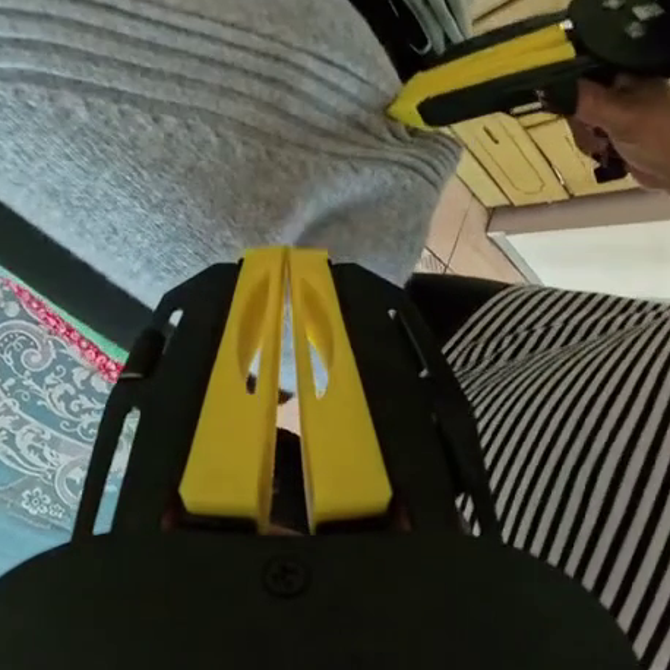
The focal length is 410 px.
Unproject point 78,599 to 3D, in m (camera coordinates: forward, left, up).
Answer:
(0.045, 0.035, -0.040)

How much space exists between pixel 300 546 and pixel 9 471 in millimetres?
700

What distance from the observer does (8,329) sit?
18.15 inches

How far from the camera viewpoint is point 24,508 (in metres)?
0.536

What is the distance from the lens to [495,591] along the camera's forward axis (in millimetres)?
53

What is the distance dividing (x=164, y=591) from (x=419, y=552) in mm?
37

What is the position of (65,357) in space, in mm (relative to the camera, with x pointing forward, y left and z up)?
(514, 386, -45)

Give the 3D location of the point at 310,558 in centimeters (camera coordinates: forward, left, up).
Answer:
(5.6, 0.3, -3.2)

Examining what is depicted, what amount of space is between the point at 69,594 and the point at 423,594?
50 millimetres

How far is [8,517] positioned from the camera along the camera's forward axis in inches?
20.72

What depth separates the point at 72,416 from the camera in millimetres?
538

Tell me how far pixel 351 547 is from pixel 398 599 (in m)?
0.010

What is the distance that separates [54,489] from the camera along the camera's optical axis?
0.552 meters

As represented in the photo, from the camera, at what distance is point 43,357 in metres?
0.496

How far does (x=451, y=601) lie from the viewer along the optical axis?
52mm

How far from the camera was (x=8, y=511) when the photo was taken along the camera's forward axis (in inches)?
20.61
